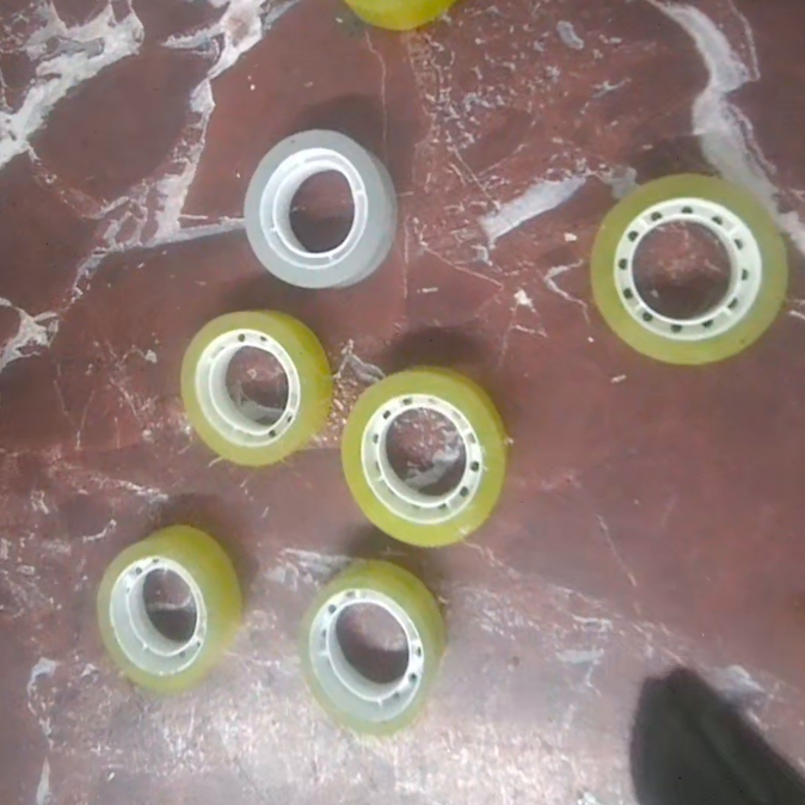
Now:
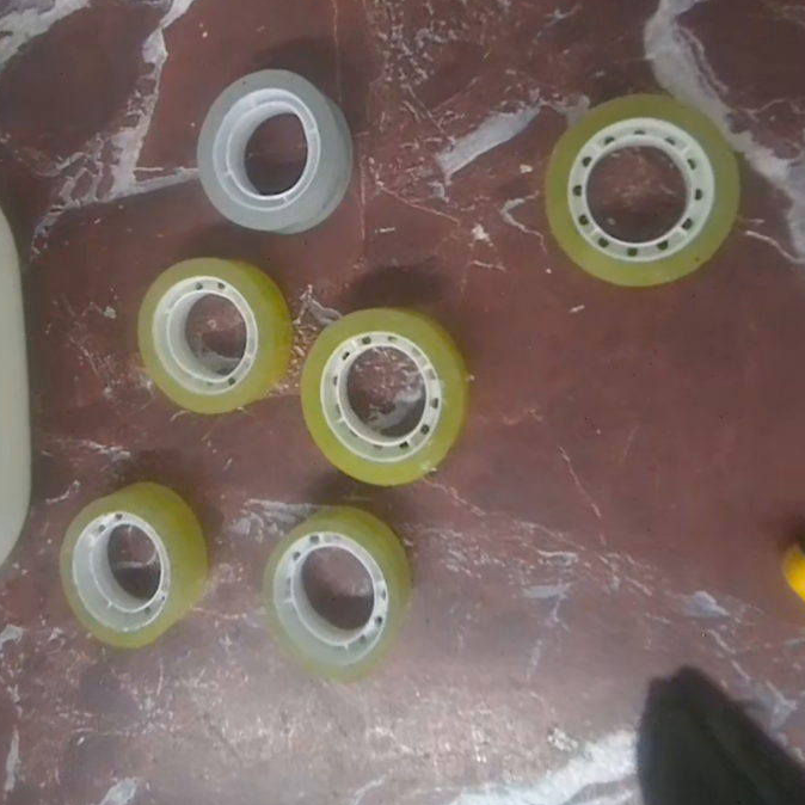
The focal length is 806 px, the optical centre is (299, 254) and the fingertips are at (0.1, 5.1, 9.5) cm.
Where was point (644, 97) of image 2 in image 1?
[692, 175]
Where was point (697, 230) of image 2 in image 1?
[743, 311]
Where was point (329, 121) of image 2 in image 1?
[375, 181]
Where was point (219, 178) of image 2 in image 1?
[264, 233]
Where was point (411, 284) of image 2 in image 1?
[453, 345]
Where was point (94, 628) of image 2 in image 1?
[128, 668]
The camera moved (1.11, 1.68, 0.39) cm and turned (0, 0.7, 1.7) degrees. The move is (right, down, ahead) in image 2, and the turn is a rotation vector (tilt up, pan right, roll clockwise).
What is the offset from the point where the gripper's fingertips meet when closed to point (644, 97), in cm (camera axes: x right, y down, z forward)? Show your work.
Match in image 1: (692, 175)
Lens distortion: small
Corrected for the turn = (692, 175) rotated by (0, -0.7, -1.7) degrees = (677, 164)
Parallax in y = 164 - 97 = 67 px
Pixels from centre = 164 - 254 = -90 px
Depth = (focal length * move down - pixels from centre * move ahead) / parallax = (806 * 1.68 - (-90) * 0.39) / 67 = (1354.08 - (-35.1)) / 67 = 1389.18 / 67 = 20.7 cm
Right of the camera ~ 8.9 cm
Down from the camera ~ -3.8 cm
Offset = (right, down, depth) - fingertips = (8.9, -3.8, 20.7) - (0.1, 5.1, 9.5) = (8.8, -8.9, 11.2) cm
Between the fingers? no
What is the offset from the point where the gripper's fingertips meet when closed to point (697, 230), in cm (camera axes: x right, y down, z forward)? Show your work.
Match in image 1: (743, 311)
Lens distortion: small, but non-square pixels can throw off triangulation
Depth by eye ~ 21.0 cm
Right of the camera = (x - centre x) * depth / focal length = (697 - 299) * 21.0 / 806 = 10.4 cm
Down from the camera = (y - centre y) * depth / focal length = (230 - 254) * 21.0 / 806 = -0.6 cm
Offset = (right, down, depth) - fingertips = (10.4, -0.6, 21.0) - (0.1, 5.1, 9.5) = (10.3, -5.7, 11.5) cm
Between the fingers? no
